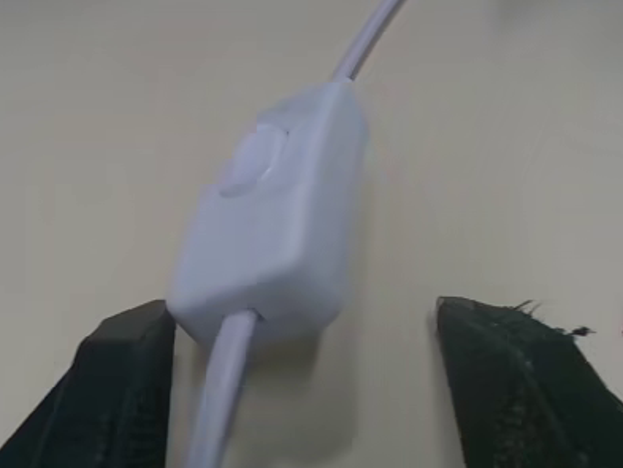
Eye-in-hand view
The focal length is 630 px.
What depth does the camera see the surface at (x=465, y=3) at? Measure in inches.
The camera sees the surface at (x=465, y=3) at a depth of 6.7 in.
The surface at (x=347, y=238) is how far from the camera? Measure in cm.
The camera sees the surface at (x=347, y=238) at a depth of 10.6 cm.
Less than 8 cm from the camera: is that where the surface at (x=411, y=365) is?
Nope.
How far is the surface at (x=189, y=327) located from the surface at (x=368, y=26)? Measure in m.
A straight line from the surface at (x=189, y=327) to the surface at (x=368, y=26) would be 0.102 m long.
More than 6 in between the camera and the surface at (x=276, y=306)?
Nope.
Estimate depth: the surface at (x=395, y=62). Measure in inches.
The surface at (x=395, y=62) is at a depth of 6.0 in.
